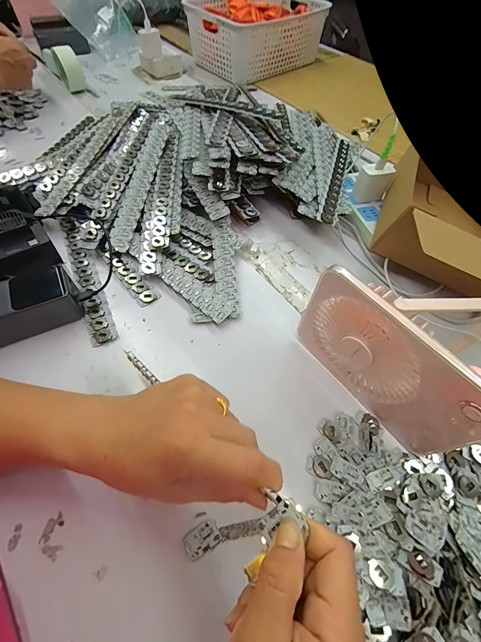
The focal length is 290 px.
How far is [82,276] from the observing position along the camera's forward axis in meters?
0.39

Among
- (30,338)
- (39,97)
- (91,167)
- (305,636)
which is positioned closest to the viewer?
(305,636)

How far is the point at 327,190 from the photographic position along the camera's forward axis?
44.2 cm

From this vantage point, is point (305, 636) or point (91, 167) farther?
point (91, 167)

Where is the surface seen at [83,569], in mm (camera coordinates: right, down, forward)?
(-127, 201, 246)

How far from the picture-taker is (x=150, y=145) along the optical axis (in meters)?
0.46

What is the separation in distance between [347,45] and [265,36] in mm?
1127

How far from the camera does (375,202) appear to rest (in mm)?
470

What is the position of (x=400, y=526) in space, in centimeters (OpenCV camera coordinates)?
(13.6, 17.3, 25.3)

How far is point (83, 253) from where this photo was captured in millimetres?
408

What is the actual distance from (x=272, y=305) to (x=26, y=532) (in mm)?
328

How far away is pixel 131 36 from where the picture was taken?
2.584 ft

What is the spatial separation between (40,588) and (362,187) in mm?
591

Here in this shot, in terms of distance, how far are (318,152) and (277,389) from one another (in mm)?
416

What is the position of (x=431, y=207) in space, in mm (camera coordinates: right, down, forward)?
(313, -187, 458)

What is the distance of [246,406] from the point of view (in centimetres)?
33.5

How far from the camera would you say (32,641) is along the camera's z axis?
0.22 metres

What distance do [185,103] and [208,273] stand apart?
14.06 inches

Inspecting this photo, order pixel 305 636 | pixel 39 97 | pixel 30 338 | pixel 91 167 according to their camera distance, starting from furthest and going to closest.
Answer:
pixel 39 97
pixel 91 167
pixel 30 338
pixel 305 636

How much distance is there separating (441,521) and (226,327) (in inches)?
10.91

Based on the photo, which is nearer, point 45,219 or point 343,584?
point 343,584

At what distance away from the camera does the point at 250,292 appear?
38.8 cm

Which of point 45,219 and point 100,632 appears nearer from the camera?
point 100,632
